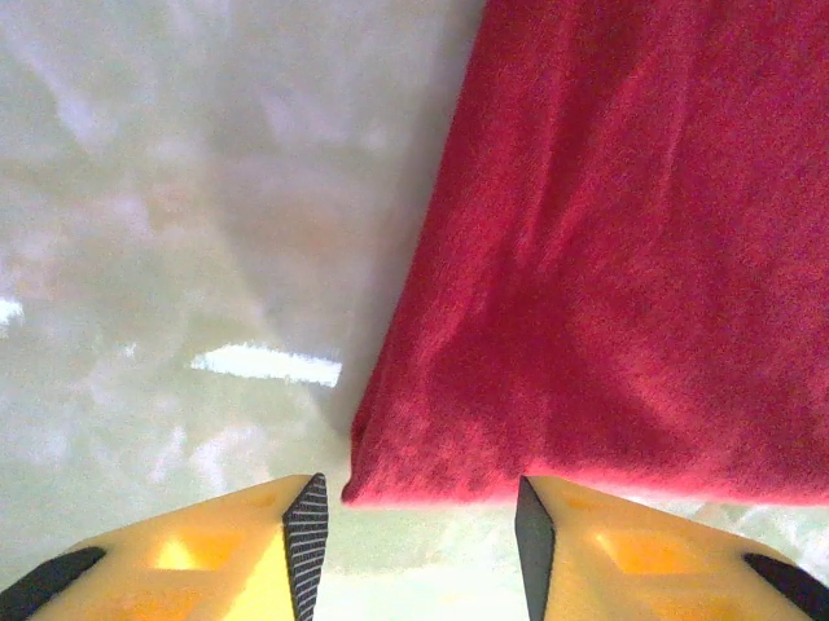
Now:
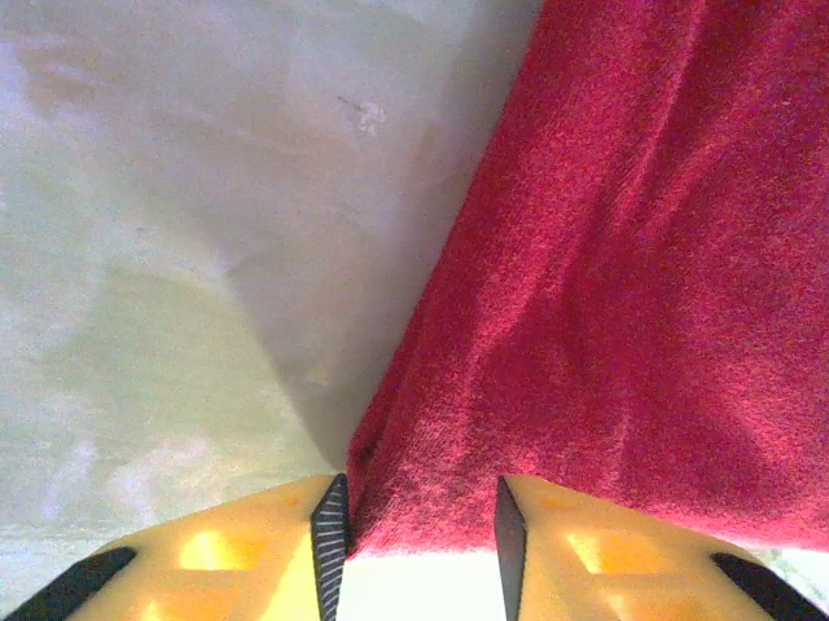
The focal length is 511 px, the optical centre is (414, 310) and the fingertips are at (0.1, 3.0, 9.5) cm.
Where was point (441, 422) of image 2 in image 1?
[408, 403]
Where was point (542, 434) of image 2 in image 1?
[483, 410]
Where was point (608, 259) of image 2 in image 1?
[517, 285]
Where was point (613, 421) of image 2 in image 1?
[536, 398]
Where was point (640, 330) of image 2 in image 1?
[549, 332]
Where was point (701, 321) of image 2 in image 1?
[593, 324]
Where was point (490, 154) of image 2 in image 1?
[427, 222]
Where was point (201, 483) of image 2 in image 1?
[251, 456]
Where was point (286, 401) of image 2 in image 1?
[307, 396]
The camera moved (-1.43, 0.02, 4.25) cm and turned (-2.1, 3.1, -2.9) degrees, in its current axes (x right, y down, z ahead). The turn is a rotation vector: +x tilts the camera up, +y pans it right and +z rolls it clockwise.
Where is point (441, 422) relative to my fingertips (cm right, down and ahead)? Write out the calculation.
Match in image 1: (408, 403)
Lens distortion: small
With the camera's turn undone = (408, 403) rotated by (2.1, -3.1, 2.9) degrees = (376, 383)
Disparity in x = 376 - 441 = -65 px
Pixels from centre = 376 - 414 = -38 px
Depth = (focal length · move right - pixels from centre · move ahead) / disparity = (511 · (-1.43) - (-38) · 4.25) / (-65) = (-730.73 - (-161.5)) / (-65) = -569.23 / (-65) = 8.8 cm
Right of the camera = (x - centre x) · depth / focal length = (441 - 414) · 8.8 / 511 = 0.5 cm
Down from the camera = (y - centre y) · depth / focal length = (422 - 310) · 8.8 / 511 = 1.9 cm
Offset = (right, down, depth) - fingertips = (0.5, 1.9, 8.8) - (0.1, 3.0, 9.5) = (0.4, -1.1, -0.7) cm
Between the fingers? maybe
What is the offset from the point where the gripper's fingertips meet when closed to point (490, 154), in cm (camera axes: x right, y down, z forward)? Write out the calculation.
Match in image 1: (427, 222)
Lens distortion: small
With the camera's turn undone = (427, 222) rotated by (2.1, -3.1, 2.9) degrees = (404, 203)
Disparity in x = 404 - 490 = -86 px
Pixels from centre = 404 - 414 = -10 px
Depth = (focal length · move right - pixels from centre · move ahead) / disparity = (511 · (-1.43) - (-10) · 4.25) / (-86) = (-730.73 - (-42.5)) / (-86) = -688.23 / (-86) = 8.0 cm
Right of the camera = (x - centre x) · depth / focal length = (490 - 414) · 8.0 / 511 = 1.2 cm
Down from the camera = (y - centre y) · depth / focal length = (154 - 310) · 8.0 / 511 = -2.4 cm
Offset = (right, down, depth) - fingertips = (1.2, -2.4, 8.0) - (0.1, 3.0, 9.5) = (1.1, -5.4, -1.5) cm
Between the fingers? no
